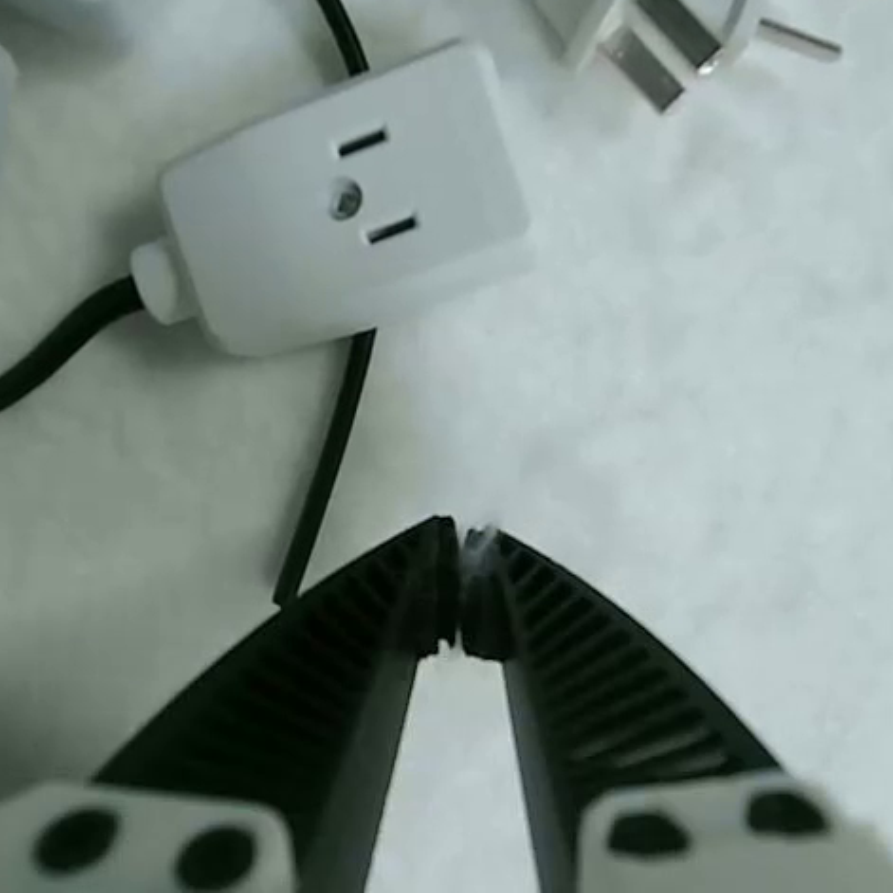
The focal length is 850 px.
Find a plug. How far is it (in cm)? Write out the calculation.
Location: (364, 205)
Edges: (138, 287), (507, 148)
Apparent size = √((507 - 138)² + (287 - 148)²) = 394 px
True size ≈ 5.1 cm
Distance from the camera = focal length · true size / apparent size = 850 · 5.1 / 394 = 11.0 cm
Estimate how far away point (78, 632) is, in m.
0.13
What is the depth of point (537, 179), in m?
0.14
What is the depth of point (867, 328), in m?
0.15
